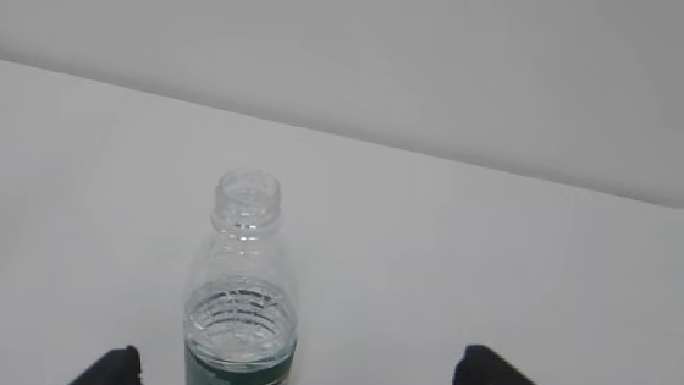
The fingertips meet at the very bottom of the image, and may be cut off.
Distance from the claw tips to the bottle is estimated at 17.7 cm.
